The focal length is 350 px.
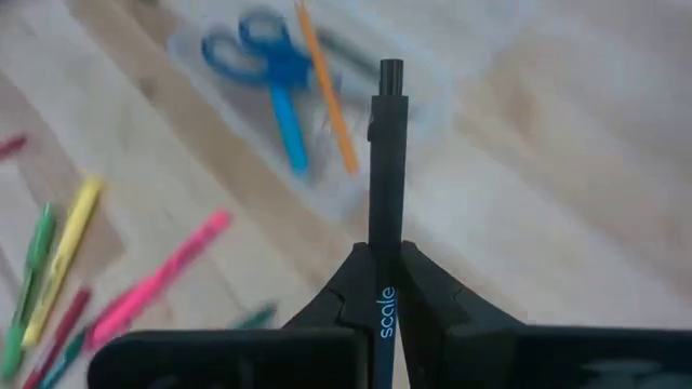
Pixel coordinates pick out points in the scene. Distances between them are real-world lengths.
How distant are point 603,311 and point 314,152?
8.50 inches

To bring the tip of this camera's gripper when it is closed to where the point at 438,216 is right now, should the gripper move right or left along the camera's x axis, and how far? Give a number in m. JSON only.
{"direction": "right", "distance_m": 0.052}

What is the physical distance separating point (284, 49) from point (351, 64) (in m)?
0.056

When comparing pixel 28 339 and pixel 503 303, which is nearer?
pixel 503 303

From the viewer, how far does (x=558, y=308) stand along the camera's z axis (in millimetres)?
211

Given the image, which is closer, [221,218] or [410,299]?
[410,299]

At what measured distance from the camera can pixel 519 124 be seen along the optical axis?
0.250 m

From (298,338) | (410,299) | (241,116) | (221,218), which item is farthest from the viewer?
(241,116)

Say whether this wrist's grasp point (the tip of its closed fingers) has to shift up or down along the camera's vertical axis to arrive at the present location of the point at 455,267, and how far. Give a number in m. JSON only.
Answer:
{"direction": "down", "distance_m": 0.027}

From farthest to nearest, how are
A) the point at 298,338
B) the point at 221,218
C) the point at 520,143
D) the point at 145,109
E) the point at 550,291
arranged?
1. the point at 145,109
2. the point at 221,218
3. the point at 520,143
4. the point at 550,291
5. the point at 298,338

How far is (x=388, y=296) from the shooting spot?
96 millimetres

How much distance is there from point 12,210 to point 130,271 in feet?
0.483

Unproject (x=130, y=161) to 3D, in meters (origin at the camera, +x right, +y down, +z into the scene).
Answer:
(-0.190, -0.032, 0.306)

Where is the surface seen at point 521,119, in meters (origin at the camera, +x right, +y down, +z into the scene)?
(0.125, -0.057, 0.251)

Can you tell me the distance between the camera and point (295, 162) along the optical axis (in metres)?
0.260

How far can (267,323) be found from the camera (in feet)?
0.788

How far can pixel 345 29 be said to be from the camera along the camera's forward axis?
306 millimetres

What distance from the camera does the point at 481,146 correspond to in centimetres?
25.1

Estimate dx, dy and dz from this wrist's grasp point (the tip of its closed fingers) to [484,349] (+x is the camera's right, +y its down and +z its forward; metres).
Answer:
(0.008, 0.001, -0.063)

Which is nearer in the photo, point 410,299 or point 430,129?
point 410,299

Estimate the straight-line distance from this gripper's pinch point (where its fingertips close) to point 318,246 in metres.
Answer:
0.146

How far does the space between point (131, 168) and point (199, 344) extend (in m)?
0.322

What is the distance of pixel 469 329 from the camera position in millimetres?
58

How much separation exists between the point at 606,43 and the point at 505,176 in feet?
0.424

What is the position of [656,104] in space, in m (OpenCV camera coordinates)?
(0.210, -0.064, 0.236)

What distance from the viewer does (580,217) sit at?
22.4 cm

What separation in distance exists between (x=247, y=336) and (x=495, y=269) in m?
0.218
